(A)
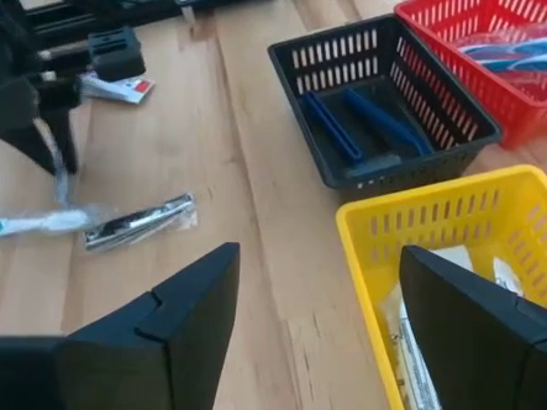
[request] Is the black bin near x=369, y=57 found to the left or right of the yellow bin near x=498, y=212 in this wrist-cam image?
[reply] left
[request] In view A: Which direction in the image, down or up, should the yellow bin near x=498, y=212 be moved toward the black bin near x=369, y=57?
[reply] up
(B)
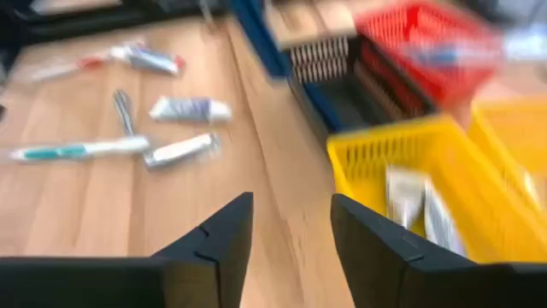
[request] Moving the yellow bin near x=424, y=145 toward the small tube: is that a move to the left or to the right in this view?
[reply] left
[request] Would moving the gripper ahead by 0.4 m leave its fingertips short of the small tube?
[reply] no
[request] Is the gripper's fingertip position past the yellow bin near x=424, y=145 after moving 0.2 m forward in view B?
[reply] yes
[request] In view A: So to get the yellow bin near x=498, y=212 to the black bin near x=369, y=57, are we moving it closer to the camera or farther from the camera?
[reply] farther
